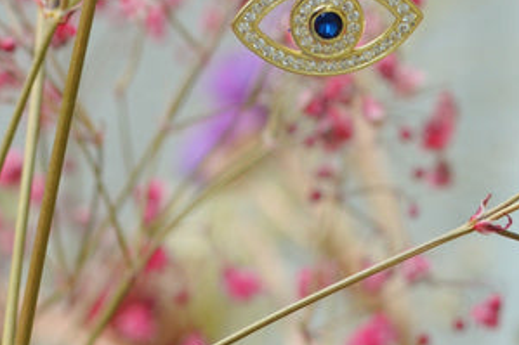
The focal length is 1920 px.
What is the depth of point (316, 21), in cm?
21.6
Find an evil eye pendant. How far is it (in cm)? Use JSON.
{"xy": [325, 16], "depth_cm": 21.6}
